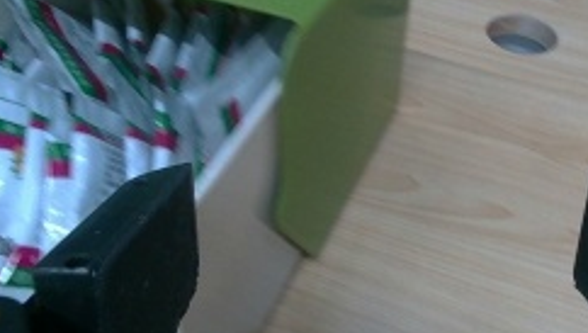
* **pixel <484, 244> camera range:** 25.2 centimetres.
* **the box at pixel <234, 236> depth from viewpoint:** 16.7 centimetres.
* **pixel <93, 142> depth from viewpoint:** 18.2 centimetres.
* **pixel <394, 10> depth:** 24.1 centimetres.
